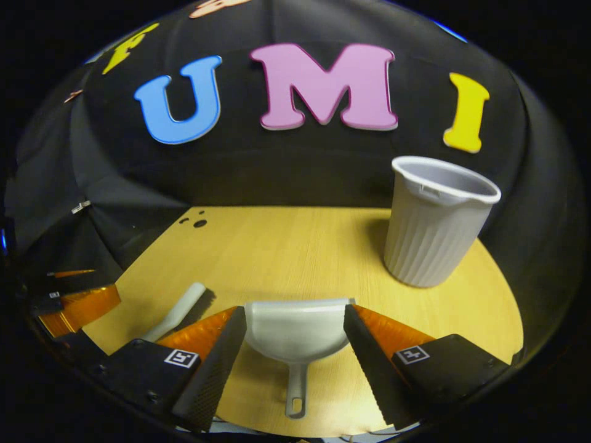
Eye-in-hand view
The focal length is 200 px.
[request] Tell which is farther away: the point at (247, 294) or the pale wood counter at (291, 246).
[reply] pale wood counter at (291, 246)
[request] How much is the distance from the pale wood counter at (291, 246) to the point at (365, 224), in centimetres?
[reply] 23.6
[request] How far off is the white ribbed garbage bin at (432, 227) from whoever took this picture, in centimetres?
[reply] 25.3
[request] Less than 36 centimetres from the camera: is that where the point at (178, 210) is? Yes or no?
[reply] No.
